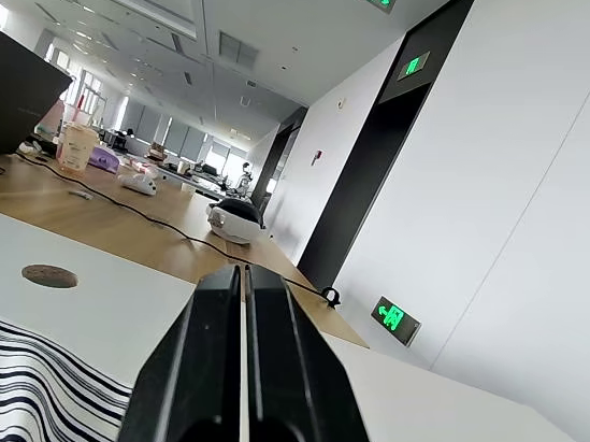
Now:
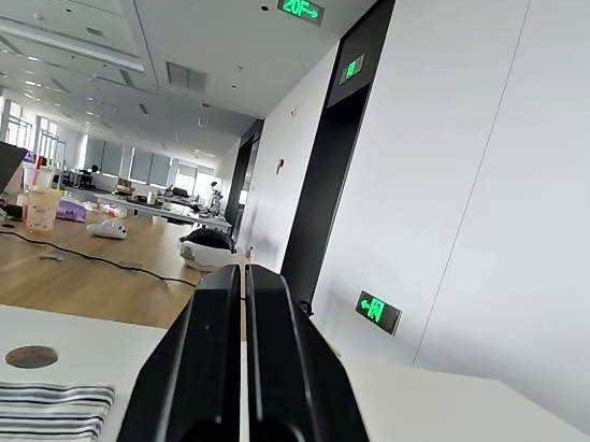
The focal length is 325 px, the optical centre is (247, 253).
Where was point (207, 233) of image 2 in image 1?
[237, 205]
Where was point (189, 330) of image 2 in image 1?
on the gripper
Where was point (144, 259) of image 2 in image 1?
[171, 217]
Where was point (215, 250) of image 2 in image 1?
[244, 221]
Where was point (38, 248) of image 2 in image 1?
[68, 184]
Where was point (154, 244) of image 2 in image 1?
[181, 207]
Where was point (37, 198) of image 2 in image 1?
[74, 134]
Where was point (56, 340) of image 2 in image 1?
[77, 267]
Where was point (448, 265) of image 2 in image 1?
[483, 284]
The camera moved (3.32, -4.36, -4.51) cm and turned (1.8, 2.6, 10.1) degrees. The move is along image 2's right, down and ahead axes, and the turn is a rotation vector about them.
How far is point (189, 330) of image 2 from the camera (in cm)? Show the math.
Same point in image 1: it moves with the camera, so can't triangulate
Depth by eye ≈ 6.7 cm
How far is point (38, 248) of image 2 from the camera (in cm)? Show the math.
Same point in image 1: (68, 184)
Lens distortion: small
With the camera's turn undone = (68, 184) rotated by (-1.8, -2.6, -10.1) degrees = (40, 227)
Shift in y = 227 − 248 = -21 px
Pixels from centre = 227 − 253 = -26 px
Depth = (focal length × move down − pixels from centre × move ahead) / shift = (325 × (-4.36) − (-26) × (-4.51)) / (-21) = (-1417 − 117.26) / (-21) = -1534.26 / (-21) = 73.1 cm
